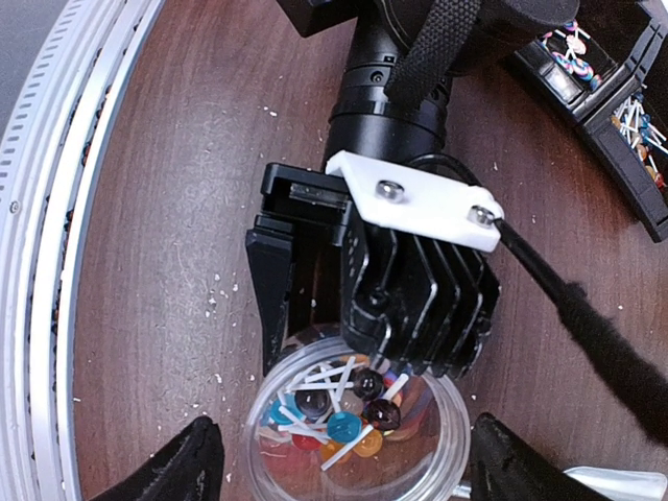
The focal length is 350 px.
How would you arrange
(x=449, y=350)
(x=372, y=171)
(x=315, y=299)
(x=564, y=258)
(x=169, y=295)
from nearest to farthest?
1. (x=449, y=350)
2. (x=372, y=171)
3. (x=315, y=299)
4. (x=169, y=295)
5. (x=564, y=258)

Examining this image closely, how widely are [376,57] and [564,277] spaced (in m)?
0.20

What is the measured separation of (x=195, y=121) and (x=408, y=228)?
20.2cm

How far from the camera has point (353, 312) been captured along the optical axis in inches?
2.86

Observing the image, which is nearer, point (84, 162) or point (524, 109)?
point (84, 162)

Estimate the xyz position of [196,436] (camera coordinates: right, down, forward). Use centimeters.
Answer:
(-3.6, 4.8, 7.7)

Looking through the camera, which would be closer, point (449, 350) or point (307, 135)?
point (449, 350)

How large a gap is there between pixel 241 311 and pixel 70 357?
13.6cm

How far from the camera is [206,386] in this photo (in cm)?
19.6

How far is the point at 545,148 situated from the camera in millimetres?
240

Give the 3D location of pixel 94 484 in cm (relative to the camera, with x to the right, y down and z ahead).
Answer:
(-17.9, 17.3, 17.5)

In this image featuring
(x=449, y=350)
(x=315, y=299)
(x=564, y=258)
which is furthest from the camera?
(x=564, y=258)

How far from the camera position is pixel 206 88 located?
229 mm

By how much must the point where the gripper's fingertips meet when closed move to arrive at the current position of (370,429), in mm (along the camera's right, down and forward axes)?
(11, 22, 43)

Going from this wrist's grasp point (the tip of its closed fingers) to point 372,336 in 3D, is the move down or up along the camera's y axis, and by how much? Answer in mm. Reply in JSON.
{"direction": "up", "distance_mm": 36}

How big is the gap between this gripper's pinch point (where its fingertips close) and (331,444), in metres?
0.05

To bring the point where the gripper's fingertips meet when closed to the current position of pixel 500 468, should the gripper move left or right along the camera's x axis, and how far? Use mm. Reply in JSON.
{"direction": "right", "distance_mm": 36}

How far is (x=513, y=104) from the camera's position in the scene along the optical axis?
0.803 ft

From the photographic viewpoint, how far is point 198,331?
202 millimetres

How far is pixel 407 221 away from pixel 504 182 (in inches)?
7.37

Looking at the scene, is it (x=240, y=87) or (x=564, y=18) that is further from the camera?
(x=240, y=87)

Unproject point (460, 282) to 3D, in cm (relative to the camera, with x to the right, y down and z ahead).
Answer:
(2.6, 0.7, 7.3)

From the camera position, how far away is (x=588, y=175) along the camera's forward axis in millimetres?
240

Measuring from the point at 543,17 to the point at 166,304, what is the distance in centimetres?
23.6

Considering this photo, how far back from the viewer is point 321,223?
15.1 centimetres

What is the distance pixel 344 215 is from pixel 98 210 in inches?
7.20

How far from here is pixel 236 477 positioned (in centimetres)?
18.7
